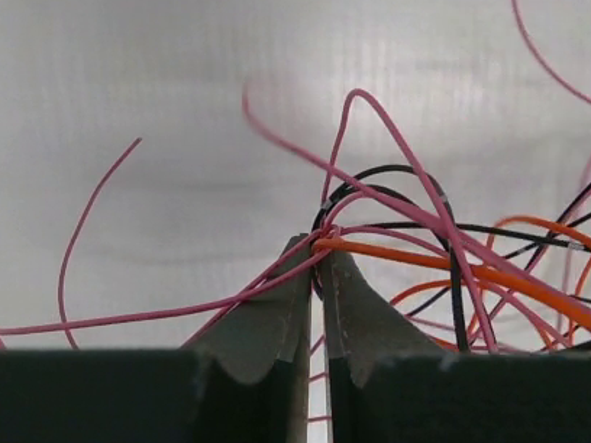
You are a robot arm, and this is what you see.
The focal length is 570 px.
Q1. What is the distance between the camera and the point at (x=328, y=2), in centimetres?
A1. Approximately 18.1 centimetres.

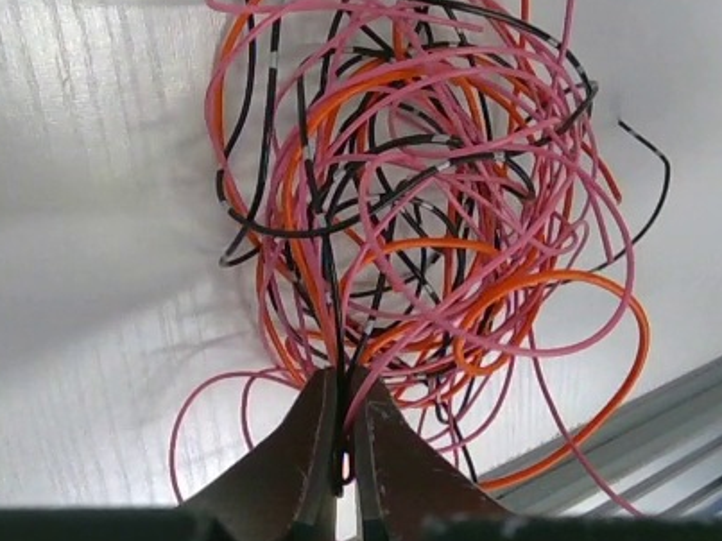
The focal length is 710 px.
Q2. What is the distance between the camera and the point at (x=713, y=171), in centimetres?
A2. Approximately 27.5 centimetres.

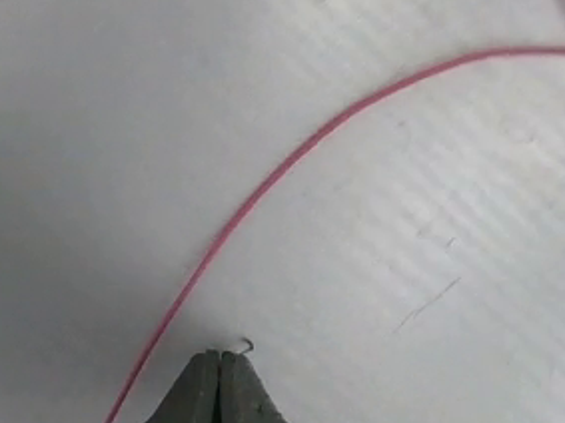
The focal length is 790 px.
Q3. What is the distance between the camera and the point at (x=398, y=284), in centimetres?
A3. Approximately 14.7 centimetres.

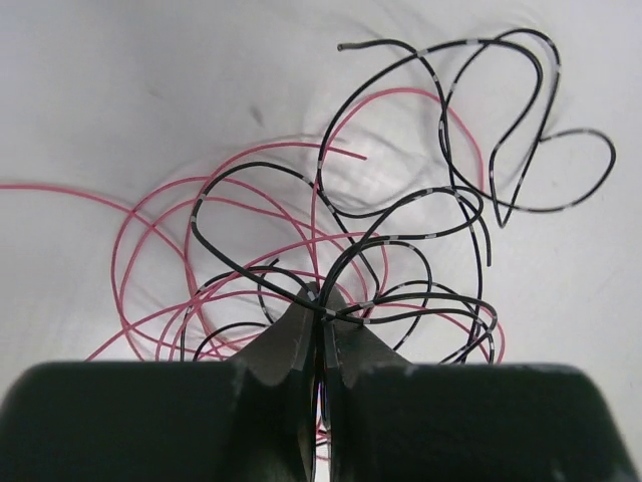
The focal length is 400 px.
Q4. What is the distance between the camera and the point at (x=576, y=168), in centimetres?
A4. Approximately 17.2 centimetres.

